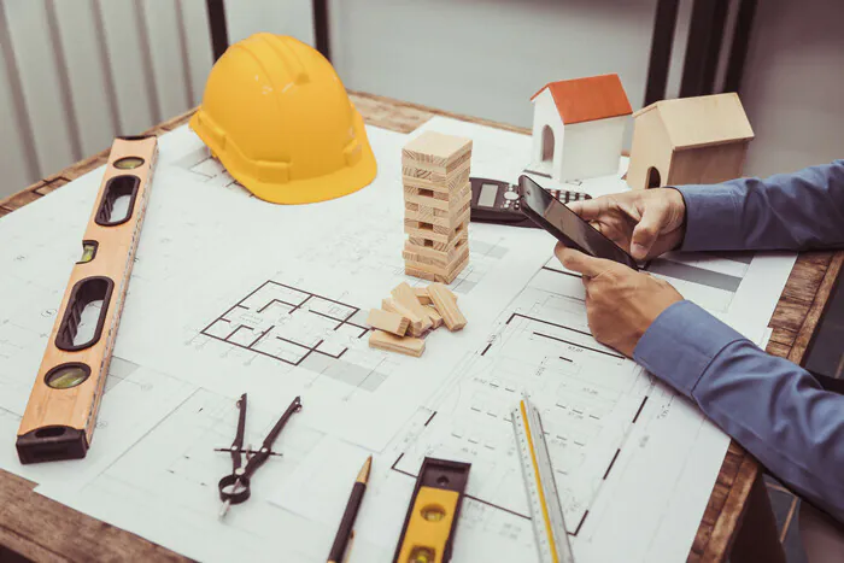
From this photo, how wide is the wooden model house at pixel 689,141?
about 11 cm
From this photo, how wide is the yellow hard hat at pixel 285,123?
about 20 cm
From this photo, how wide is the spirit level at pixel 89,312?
about 7 cm
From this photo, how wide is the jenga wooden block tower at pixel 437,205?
about 8 cm
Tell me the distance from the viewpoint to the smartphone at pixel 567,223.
about 134 cm
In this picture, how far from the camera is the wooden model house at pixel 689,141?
about 148 cm
